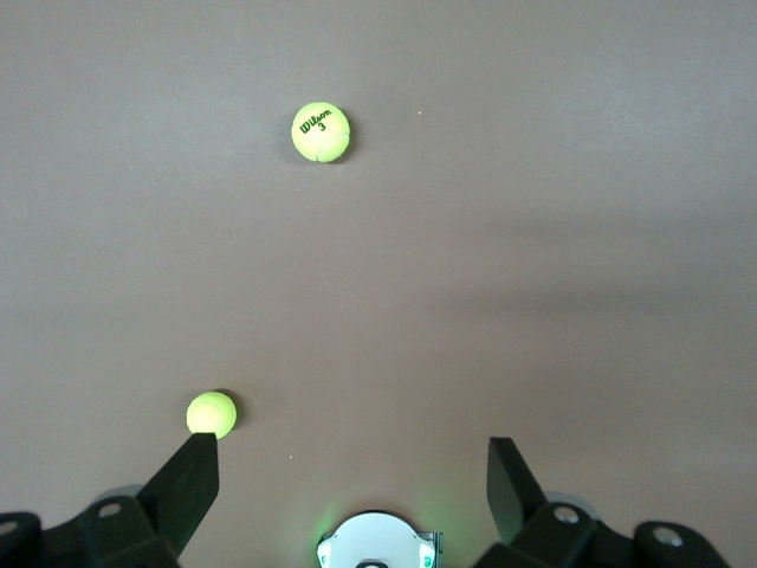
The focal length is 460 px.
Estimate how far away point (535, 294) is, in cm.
63.0
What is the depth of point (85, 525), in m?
0.10
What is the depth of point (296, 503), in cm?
72.9
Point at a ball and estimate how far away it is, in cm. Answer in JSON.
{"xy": [319, 127], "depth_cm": 52.3}
